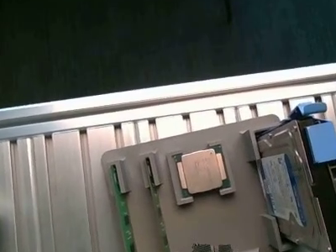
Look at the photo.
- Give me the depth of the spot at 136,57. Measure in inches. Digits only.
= 50.8
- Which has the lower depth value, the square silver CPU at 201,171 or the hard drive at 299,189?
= hard drive
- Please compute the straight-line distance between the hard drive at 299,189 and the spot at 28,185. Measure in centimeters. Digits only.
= 29.3
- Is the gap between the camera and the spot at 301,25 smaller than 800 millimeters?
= No.
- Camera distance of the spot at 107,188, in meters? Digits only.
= 0.378
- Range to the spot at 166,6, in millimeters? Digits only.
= 1326
